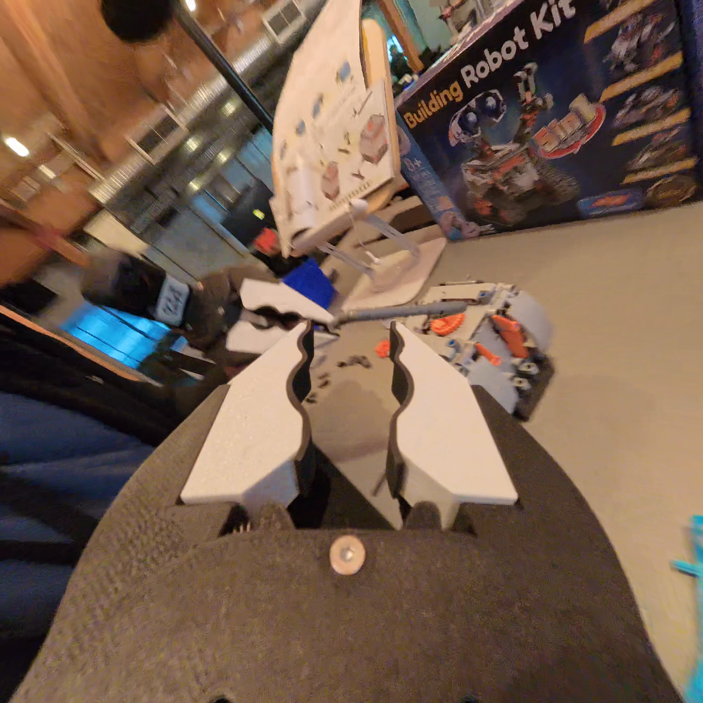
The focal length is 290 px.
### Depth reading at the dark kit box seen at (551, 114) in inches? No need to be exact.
11

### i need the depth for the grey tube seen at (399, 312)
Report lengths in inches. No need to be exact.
7

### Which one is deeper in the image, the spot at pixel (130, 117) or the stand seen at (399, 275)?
spot at pixel (130, 117)

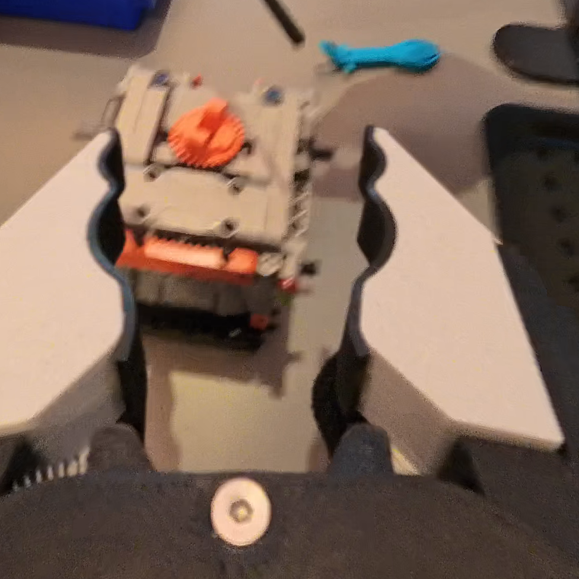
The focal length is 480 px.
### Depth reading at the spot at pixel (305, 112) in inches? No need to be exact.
8

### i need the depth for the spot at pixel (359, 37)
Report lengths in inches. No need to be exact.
14

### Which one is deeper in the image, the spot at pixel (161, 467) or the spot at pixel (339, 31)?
spot at pixel (339, 31)

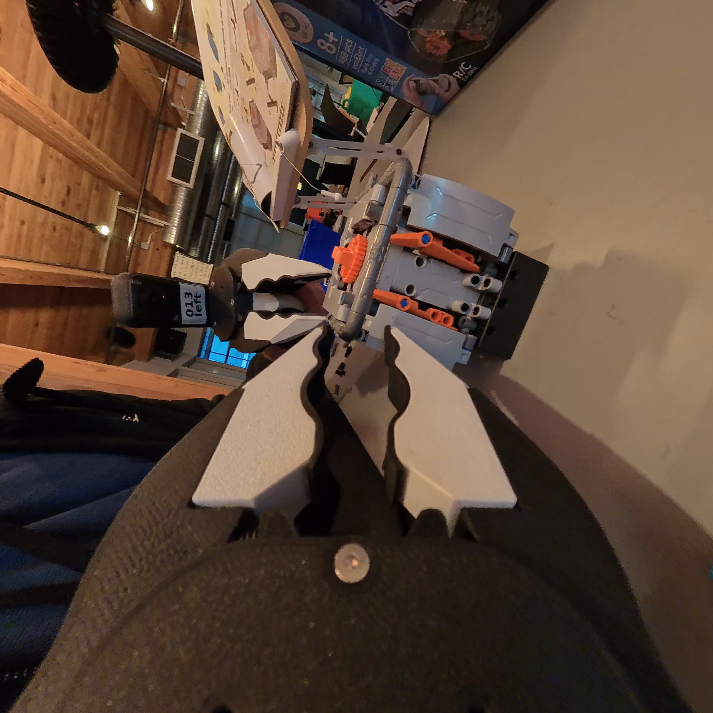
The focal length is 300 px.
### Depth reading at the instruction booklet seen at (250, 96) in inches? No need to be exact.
15

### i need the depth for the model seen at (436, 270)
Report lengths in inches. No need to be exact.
6

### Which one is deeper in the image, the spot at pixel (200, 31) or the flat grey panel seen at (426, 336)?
spot at pixel (200, 31)

